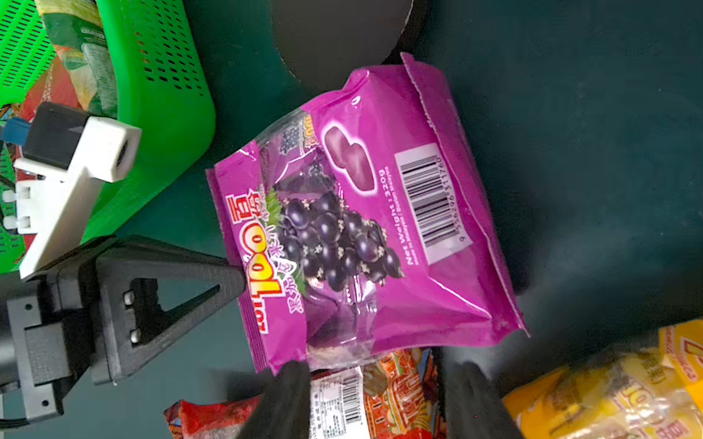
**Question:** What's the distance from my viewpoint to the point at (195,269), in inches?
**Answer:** 9.9

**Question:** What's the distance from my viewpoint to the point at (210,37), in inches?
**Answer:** 14.0

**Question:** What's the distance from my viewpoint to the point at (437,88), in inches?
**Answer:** 8.0

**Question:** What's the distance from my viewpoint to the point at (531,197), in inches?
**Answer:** 8.5

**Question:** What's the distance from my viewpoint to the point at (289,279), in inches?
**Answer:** 9.4

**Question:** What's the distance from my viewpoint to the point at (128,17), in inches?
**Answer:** 11.1

